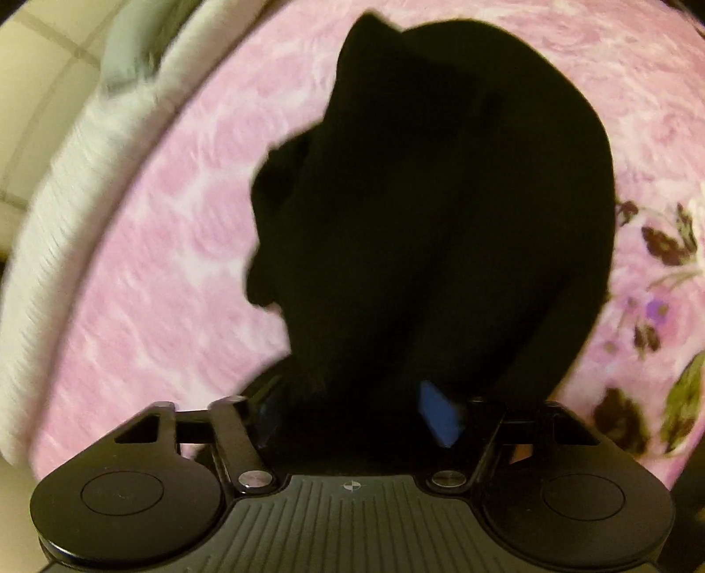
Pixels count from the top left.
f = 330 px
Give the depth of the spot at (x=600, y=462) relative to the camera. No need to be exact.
5 cm.
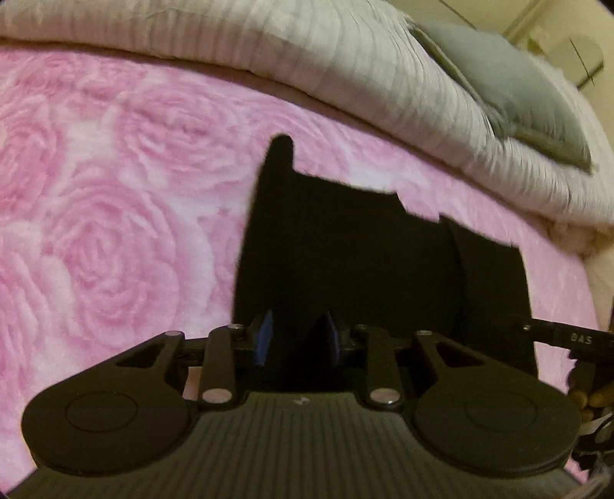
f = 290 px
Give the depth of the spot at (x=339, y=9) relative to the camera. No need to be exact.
27 cm.
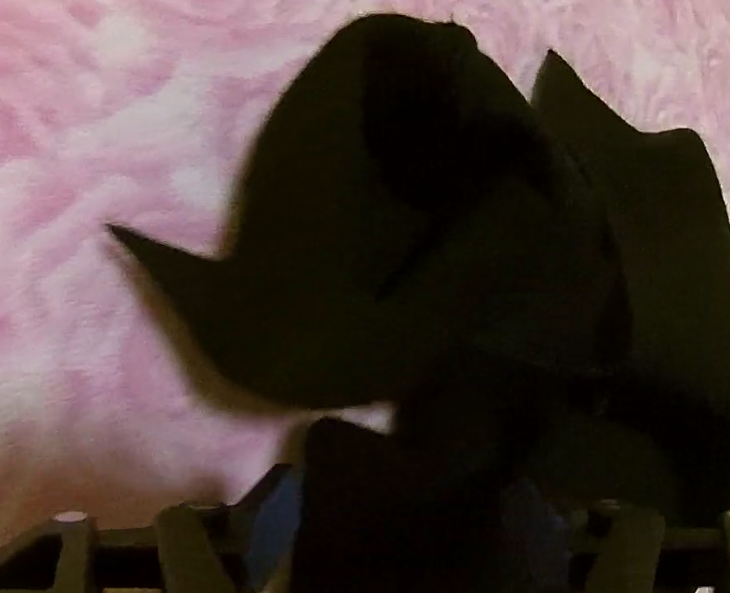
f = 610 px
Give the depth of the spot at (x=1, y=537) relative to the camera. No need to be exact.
18 cm.
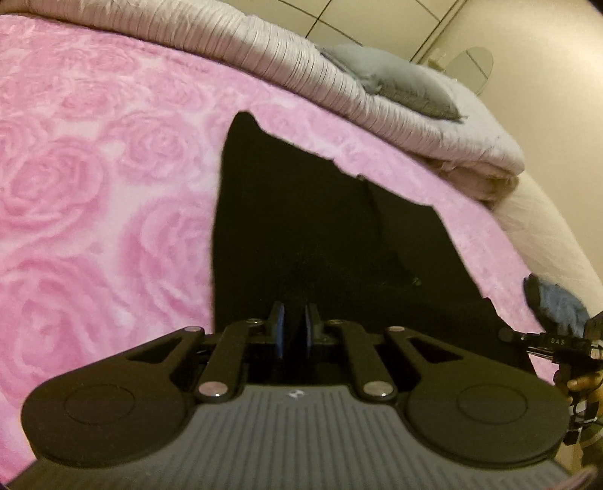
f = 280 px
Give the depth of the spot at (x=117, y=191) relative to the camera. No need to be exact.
18 cm.
